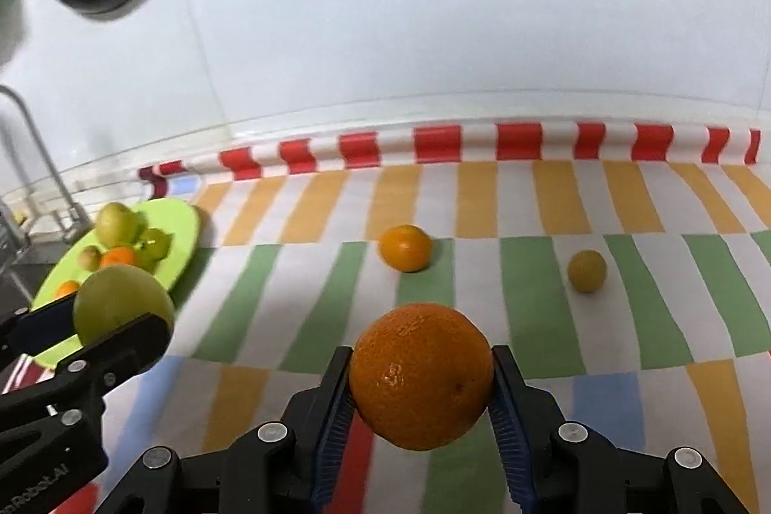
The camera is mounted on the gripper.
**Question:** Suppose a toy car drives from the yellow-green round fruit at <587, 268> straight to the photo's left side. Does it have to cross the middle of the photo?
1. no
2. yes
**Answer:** 2

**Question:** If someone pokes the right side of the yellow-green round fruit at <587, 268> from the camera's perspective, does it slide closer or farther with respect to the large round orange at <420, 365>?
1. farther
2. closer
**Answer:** 2

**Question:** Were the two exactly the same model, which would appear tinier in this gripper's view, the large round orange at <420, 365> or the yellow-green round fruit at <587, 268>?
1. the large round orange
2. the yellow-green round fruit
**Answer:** 2

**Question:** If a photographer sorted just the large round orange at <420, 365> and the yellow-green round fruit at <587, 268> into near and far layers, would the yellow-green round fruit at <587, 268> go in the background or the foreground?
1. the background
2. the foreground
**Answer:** 1

